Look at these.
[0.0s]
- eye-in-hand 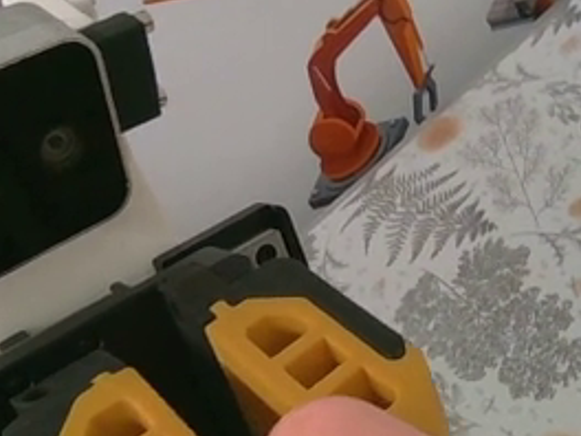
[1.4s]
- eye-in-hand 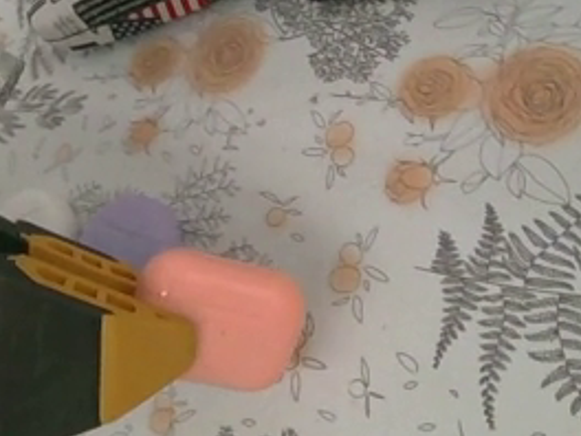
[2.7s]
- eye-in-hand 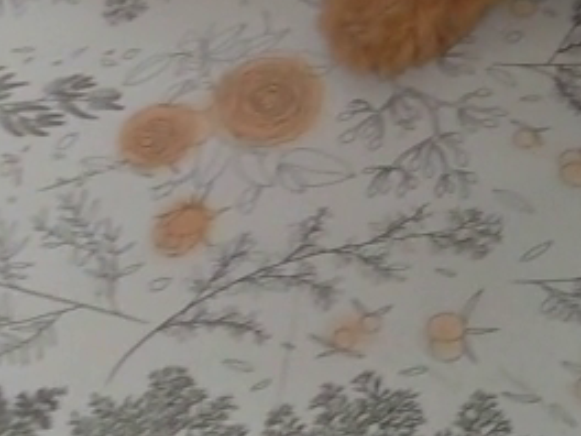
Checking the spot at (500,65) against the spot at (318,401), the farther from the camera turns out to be the spot at (500,65).
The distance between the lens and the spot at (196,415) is 26.2 cm.
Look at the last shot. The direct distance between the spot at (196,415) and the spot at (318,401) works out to 3.7 cm.
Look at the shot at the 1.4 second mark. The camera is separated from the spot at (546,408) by 28.4 cm.
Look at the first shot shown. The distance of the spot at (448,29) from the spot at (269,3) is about 18.9 cm.
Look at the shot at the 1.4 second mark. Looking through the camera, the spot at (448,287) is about 31.2 cm away.
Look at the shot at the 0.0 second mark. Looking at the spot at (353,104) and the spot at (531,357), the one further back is the spot at (353,104).
